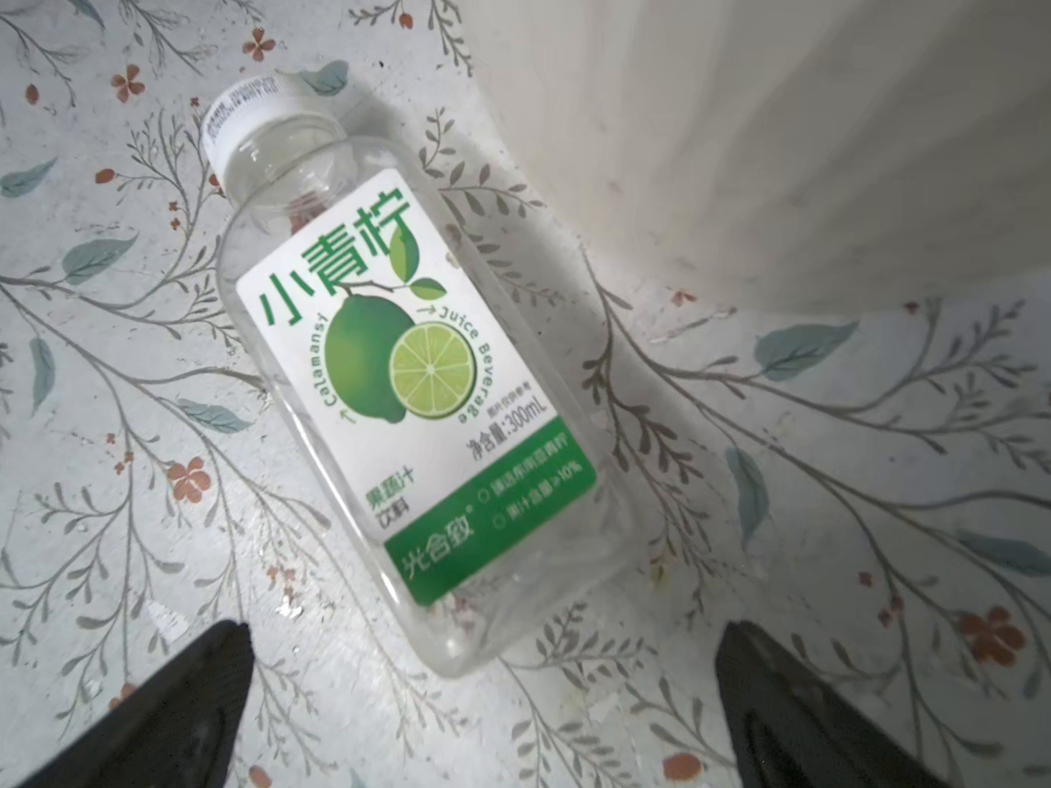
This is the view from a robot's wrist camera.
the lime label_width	5 cm
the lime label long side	9 cm
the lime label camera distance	12 cm
